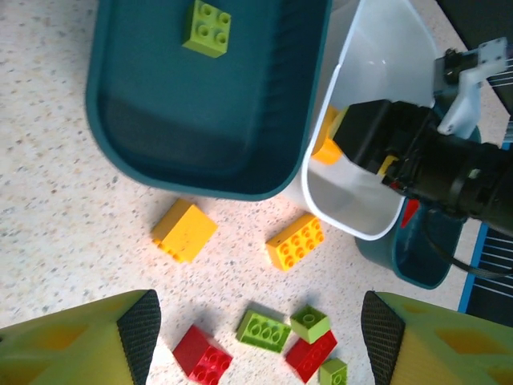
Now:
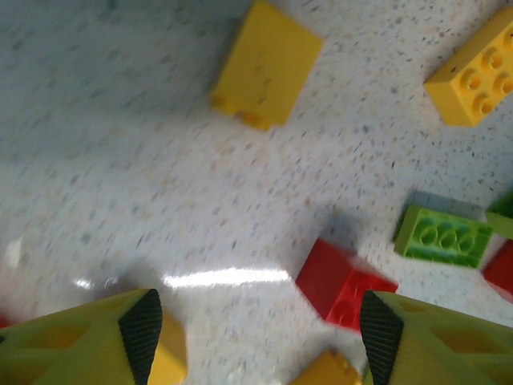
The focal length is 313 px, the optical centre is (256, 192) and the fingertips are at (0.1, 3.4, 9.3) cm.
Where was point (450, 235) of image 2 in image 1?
[268, 330]
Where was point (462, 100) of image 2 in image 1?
[280, 258]
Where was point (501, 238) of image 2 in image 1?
[296, 336]
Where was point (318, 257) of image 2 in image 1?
[190, 337]
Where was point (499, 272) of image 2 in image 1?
[294, 357]
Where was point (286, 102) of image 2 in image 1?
[194, 252]
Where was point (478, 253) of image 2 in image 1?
[282, 344]
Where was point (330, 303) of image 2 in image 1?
[193, 366]
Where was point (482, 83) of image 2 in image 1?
[290, 251]
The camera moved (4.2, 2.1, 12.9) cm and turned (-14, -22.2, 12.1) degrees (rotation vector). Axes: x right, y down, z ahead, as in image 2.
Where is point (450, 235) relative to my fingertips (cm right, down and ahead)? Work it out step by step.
In image 1: (268, 330)
Lens distortion: small, but the shift is too small to rely on once the turn is undone
Depth ≈ 19.5 cm
Right of the camera ≈ 12.3 cm
Down from the camera ≈ 2.7 cm
Offset = (right, down, depth) - fingertips = (12.3, 2.7, 19.5) - (0.1, 3.4, 9.3) = (12.2, -0.7, 10.2) cm
Would the fingertips close on that exact spot? no
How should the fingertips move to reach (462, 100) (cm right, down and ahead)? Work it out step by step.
In image 1: (280, 258)
Lens distortion: small
With the camera's turn undone = (280, 258) rotated by (14, 22.2, -12.1) degrees = (417, 162)
Parallax in y = 162 - 100 = 62 px
Pixels from centre = 162 - 192 = -30 px
Depth = (focal length * move down - pixels from centre * move ahead) / parallax = (313 * 2.1 - (-30) * 12.9) / 62 = (657.3 - (-387)) / 62 = 1044.3 / 62 = 16.8 cm
Right of the camera ≈ 11.2 cm
Down from the camera ≈ -5.0 cm
Offset = (right, down, depth) - fingertips = (11.2, -5.0, 16.8) - (0.1, 3.4, 9.3) = (11.1, -8.4, 7.5) cm
Would the fingertips close on that exact spot? no
